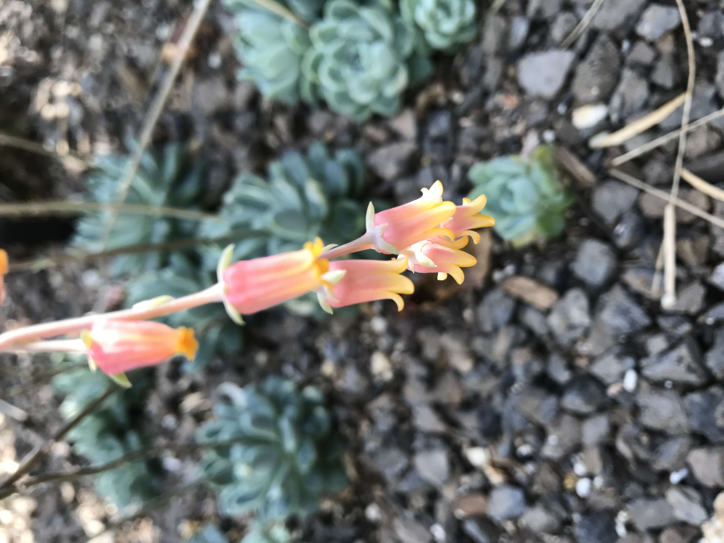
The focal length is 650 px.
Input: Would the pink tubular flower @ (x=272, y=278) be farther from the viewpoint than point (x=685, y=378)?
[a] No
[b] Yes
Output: [a]
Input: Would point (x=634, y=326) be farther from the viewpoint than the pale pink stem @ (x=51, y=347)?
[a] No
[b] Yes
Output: [b]
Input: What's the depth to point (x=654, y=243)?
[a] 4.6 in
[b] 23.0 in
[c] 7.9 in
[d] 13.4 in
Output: [a]
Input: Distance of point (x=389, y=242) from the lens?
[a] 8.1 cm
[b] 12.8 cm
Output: [a]
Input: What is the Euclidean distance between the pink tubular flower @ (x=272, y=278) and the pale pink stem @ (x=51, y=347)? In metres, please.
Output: 0.028 m.
